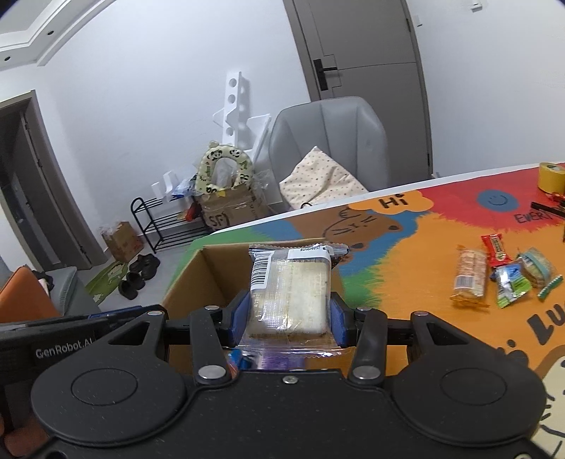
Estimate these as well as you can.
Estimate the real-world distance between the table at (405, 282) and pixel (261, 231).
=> 0.293m
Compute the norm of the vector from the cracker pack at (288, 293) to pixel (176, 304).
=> 0.167m
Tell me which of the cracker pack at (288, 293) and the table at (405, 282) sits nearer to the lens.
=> The cracker pack
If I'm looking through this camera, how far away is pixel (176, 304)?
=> 0.247m
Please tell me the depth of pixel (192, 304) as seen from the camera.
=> 0.272m
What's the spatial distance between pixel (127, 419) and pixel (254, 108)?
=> 1.906m
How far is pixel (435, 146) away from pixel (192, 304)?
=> 1.991m
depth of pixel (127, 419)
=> 0.035m
